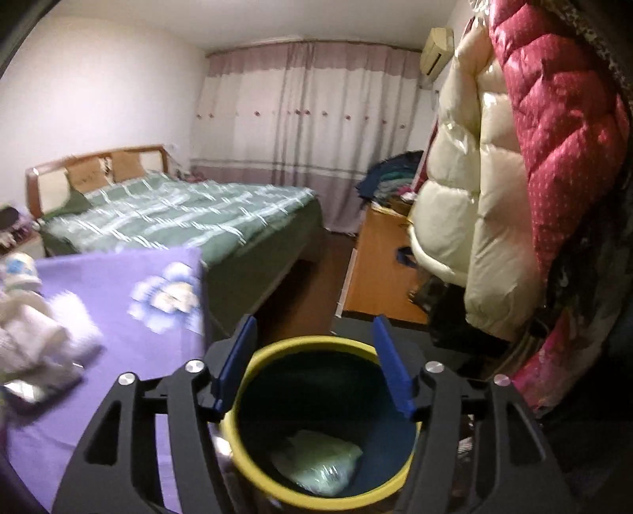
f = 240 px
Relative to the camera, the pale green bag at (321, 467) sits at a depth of 29.9 cm.
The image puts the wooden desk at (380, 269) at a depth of 84.6 cm.
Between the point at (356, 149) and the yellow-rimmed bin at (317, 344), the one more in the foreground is the yellow-rimmed bin at (317, 344).
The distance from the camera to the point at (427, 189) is 36.7 cm.
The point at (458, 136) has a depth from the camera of 24.8 cm.
